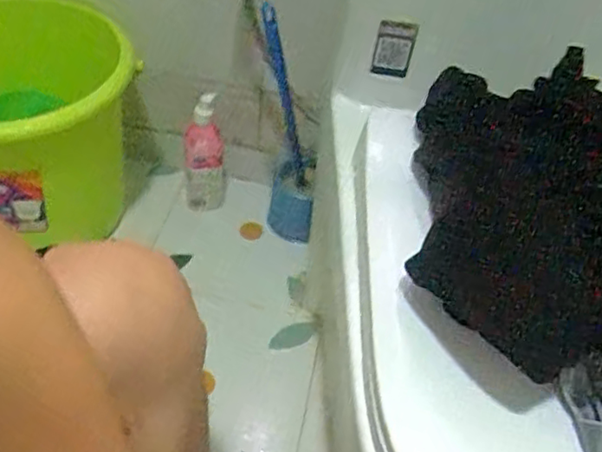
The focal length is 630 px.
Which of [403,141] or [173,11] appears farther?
[173,11]

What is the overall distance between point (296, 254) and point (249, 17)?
0.383m

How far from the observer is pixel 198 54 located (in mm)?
1014

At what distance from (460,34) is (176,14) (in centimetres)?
44.0

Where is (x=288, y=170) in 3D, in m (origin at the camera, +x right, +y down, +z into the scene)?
(-0.022, -0.094, 1.059)

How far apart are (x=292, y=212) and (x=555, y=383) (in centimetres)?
67.9

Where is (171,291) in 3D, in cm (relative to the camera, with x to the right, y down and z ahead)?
(-8.3, 4.2, 40.0)

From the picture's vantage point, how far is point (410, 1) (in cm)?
80.5

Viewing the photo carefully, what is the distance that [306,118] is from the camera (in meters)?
0.950

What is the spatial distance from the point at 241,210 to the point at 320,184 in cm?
17.0

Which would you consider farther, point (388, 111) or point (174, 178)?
point (174, 178)

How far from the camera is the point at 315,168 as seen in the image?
1011 millimetres

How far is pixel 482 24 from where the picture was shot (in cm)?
76.6

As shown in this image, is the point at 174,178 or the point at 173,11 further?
the point at 174,178

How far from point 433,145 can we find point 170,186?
66.5cm

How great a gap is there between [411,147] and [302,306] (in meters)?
0.473

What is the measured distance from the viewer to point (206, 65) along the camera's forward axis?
1.024m

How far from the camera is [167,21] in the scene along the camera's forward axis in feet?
3.252

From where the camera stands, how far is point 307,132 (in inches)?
38.22

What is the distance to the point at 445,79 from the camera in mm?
570

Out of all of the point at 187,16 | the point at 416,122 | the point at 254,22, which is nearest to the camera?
the point at 416,122

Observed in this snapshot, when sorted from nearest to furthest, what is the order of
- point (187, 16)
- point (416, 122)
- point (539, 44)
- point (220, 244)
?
point (416, 122)
point (539, 44)
point (187, 16)
point (220, 244)

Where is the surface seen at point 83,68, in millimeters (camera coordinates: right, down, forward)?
(-360, -259, 1016)
